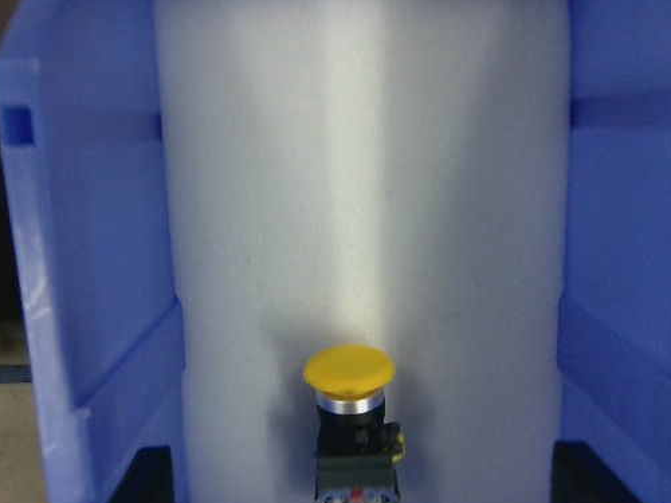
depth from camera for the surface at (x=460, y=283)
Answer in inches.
The distance between the camera and the surface at (x=460, y=283) comes out to 10.9 inches.
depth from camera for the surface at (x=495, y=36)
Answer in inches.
The distance between the camera and the surface at (x=495, y=36) comes out to 10.2 inches.
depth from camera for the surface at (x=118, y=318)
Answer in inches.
The distance between the camera and the surface at (x=118, y=318) comes out to 8.3 inches.
